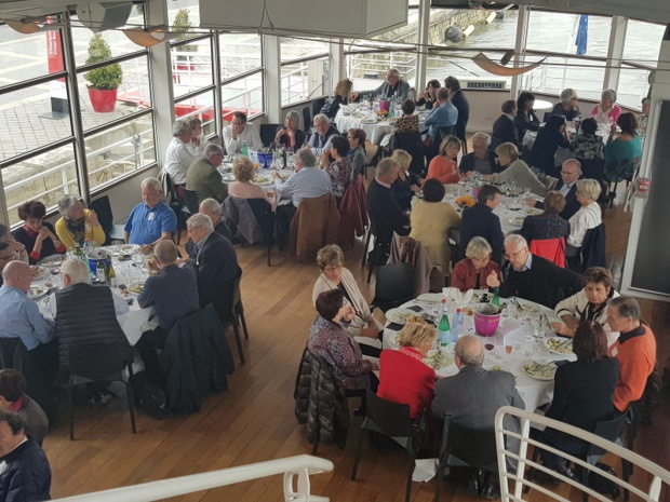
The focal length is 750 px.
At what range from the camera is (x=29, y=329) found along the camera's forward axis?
5.30m

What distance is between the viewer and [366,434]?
210 inches

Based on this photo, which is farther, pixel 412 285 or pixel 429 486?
pixel 412 285

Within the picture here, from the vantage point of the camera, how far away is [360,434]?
5.25 metres

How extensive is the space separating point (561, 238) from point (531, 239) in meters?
0.26

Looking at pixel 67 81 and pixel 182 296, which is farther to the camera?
pixel 67 81

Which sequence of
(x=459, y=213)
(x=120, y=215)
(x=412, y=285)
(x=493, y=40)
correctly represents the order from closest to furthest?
(x=412, y=285)
(x=459, y=213)
(x=120, y=215)
(x=493, y=40)

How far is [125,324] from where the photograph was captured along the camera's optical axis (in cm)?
560

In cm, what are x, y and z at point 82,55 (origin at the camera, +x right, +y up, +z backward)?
(-287, 223, -859)

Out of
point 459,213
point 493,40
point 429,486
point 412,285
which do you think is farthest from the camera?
point 493,40

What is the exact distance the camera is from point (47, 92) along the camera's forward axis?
27.1 feet

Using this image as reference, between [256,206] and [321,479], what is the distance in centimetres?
382

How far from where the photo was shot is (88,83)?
8953 millimetres

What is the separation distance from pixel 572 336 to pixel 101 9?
5.24m

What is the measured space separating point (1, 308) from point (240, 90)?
756 cm

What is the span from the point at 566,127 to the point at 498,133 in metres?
0.96

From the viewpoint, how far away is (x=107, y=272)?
19.9ft

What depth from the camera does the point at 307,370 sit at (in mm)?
5277

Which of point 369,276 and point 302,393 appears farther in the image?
point 369,276

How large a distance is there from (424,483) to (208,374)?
6.16 feet

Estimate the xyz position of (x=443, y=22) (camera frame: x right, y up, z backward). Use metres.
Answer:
(2.16, 4.55, -15.00)

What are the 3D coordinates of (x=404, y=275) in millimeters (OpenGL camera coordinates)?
(590, -210, -6383)

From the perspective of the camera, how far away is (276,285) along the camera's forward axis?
7.97 meters
